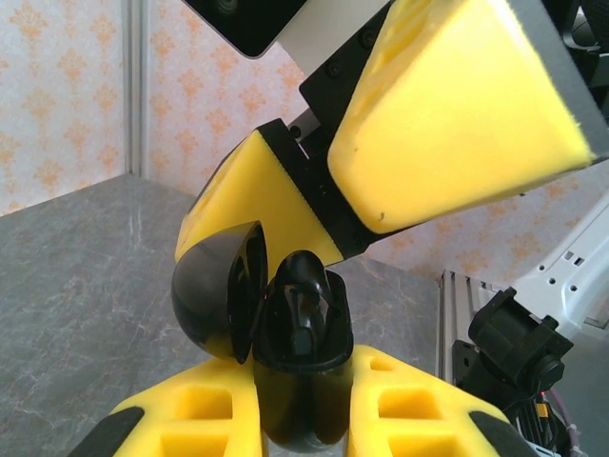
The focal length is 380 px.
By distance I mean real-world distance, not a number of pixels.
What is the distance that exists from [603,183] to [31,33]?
939 mm

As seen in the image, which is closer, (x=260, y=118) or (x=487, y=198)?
(x=487, y=198)

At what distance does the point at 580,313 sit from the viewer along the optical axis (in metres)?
0.351

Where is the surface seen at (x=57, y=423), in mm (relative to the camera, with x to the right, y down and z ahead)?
(-221, 176, 338)

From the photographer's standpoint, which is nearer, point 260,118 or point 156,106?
point 260,118

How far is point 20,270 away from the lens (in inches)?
19.66

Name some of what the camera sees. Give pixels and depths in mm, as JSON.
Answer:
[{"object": "black charging case", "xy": [303, 390], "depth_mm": 67}, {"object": "black earbud", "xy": [304, 295], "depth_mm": 72}]

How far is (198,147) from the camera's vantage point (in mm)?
818

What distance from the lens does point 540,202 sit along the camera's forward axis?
63.4 cm

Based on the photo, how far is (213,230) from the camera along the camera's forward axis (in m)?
0.110

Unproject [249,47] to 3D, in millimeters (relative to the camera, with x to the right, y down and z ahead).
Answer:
(-19, -68, 138)

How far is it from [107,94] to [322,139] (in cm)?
75.6

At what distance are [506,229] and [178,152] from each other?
2.265 feet

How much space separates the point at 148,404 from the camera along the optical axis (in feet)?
0.205

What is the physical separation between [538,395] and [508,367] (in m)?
0.140

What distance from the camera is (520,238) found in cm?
66.7

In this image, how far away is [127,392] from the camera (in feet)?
1.238

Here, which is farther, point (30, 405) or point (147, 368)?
point (147, 368)
